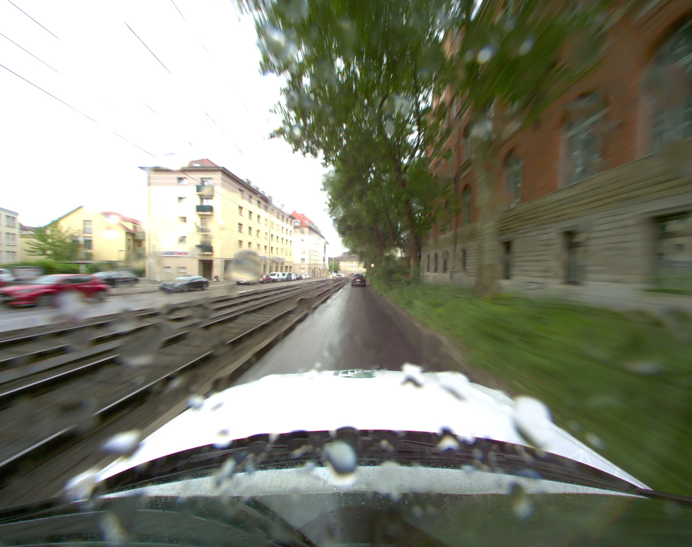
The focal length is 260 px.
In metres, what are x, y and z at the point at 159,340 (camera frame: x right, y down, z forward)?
(-4.67, 1.64, 6.32)

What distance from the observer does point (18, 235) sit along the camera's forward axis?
1879 inches

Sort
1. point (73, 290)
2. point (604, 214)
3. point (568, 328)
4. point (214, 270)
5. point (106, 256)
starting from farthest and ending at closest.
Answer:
point (106, 256) > point (214, 270) > point (73, 290) > point (604, 214) > point (568, 328)

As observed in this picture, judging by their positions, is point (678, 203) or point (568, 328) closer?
point (568, 328)

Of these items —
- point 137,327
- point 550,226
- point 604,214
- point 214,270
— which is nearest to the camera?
point 604,214

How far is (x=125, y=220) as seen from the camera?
53.9 metres

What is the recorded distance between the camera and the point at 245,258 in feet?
145

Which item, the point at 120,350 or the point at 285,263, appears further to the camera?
the point at 285,263

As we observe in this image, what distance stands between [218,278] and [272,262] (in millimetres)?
22580

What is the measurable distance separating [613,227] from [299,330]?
916 cm

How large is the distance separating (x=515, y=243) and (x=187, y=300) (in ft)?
58.5

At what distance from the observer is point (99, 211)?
149ft

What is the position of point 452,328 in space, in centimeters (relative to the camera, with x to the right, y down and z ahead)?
(204, 113, 522)

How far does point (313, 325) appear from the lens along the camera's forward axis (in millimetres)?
7786

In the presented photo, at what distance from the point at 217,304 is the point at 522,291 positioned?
529 inches

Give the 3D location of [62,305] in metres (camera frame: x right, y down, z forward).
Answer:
(-14.52, 1.65, 13.04)

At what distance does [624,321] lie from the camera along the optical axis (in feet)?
9.37

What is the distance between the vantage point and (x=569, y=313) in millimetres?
5056

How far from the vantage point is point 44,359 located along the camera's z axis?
492cm

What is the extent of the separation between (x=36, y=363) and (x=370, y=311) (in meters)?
8.76

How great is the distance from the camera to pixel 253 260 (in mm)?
47673

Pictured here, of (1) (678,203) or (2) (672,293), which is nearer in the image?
(2) (672,293)

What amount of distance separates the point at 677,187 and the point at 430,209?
7.16 meters
